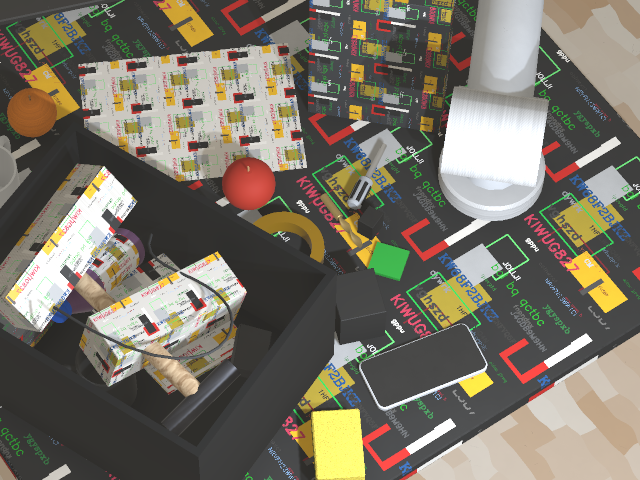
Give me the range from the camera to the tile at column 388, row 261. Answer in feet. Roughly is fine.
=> 10
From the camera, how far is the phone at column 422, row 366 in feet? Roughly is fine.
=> 10
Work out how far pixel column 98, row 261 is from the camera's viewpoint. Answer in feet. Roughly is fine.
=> 10
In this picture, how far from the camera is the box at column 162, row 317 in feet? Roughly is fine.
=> 10
